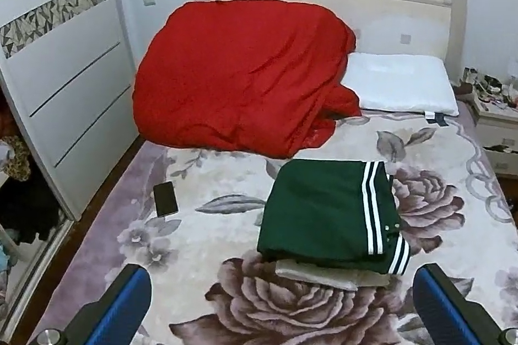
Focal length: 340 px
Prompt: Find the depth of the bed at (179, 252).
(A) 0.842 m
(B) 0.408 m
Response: (A) 0.842 m

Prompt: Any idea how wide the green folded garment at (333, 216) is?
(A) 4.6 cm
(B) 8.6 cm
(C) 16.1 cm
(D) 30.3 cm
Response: (D) 30.3 cm

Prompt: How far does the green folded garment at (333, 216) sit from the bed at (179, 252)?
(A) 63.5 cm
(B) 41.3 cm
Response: (B) 41.3 cm

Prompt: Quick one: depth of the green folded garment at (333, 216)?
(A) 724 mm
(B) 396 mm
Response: (A) 724 mm

